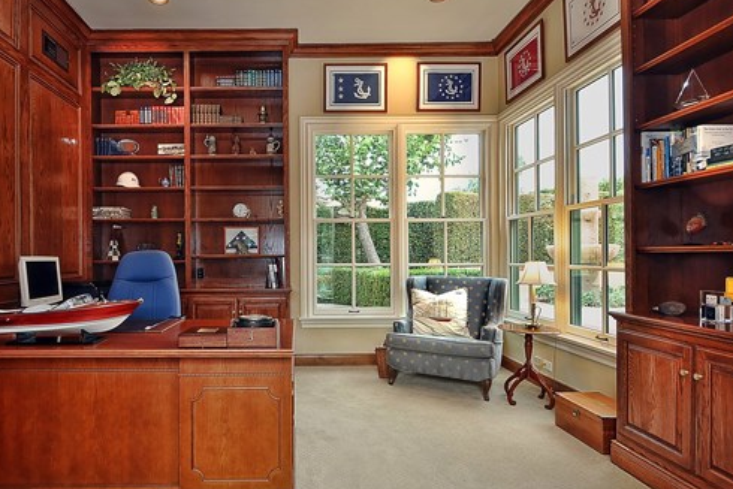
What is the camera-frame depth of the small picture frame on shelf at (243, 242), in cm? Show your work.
Edges: (224, 240), (259, 240)
Real size parallel to the image plane ≈ 36.0 cm
Apparent size = 259 − 224 = 35 px
Focal length ≈ 450 px
Depth = focal length × real size / apparent size = 450 × 36.0 / 35 = 462.9 cm
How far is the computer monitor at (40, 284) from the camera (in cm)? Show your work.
Edges: (39, 256), (39, 305)
Real size parallel to the image plane ≈ 32.3 cm
Apparent size = 305 − 256 = 49 px
Depth = focal length × real size / apparent size = 450 × 32.3 / 49 = 296.6 cm
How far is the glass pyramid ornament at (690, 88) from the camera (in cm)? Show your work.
Edges: (674, 104), (706, 88)
Real size parallel to the image plane ≈ 18.6 cm
Apparent size = √((706 − 674)² + (104 − 88)²) = 36 px
Depth = focal length × real size / apparent size = 450 × 18.6 / 36 = 232.5 cm
